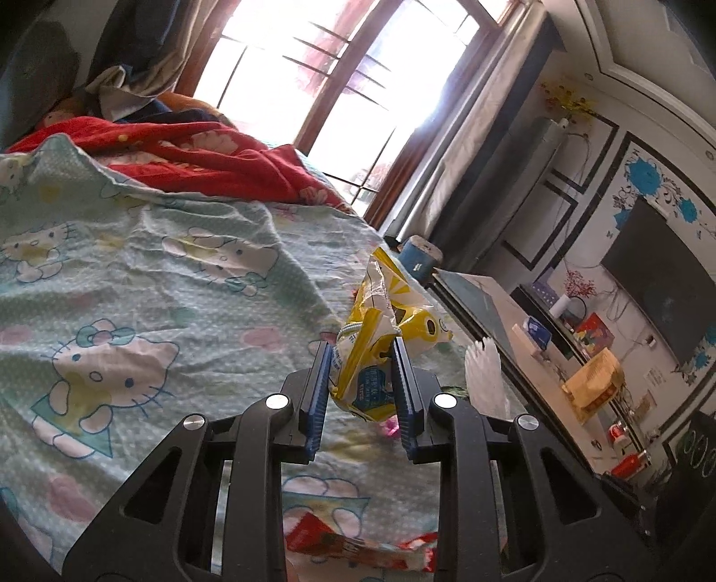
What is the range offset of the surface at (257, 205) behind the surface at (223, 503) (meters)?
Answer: Approximately 0.267 m.
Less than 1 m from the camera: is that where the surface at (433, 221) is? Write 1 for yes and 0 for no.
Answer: 0
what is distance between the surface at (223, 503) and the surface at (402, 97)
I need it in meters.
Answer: The distance is about 2.107 m.
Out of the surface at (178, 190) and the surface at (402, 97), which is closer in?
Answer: The surface at (178, 190), by the look of it.
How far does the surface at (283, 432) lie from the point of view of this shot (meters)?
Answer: 0.068 m.
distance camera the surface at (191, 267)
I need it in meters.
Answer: 0.236 m, roughly.
